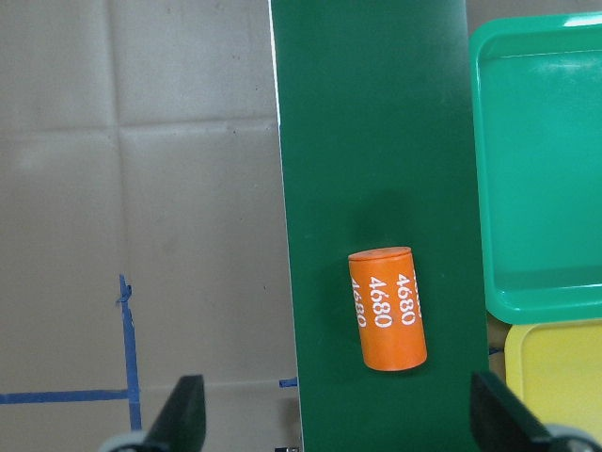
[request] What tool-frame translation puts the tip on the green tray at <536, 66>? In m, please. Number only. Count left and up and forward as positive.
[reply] -0.202, 0.182, 0.255
